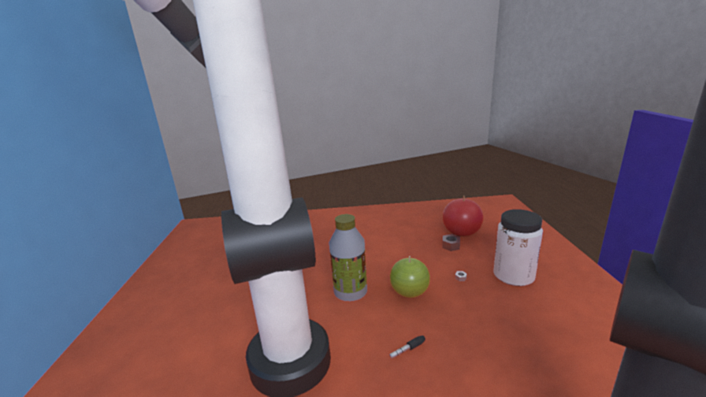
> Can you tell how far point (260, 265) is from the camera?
351 mm
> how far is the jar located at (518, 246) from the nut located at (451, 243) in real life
148 mm
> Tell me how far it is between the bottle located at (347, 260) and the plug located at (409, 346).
145 mm
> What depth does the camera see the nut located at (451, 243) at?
670 mm
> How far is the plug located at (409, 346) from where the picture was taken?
459 mm
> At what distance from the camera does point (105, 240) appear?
601 mm
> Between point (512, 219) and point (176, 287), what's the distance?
566 mm
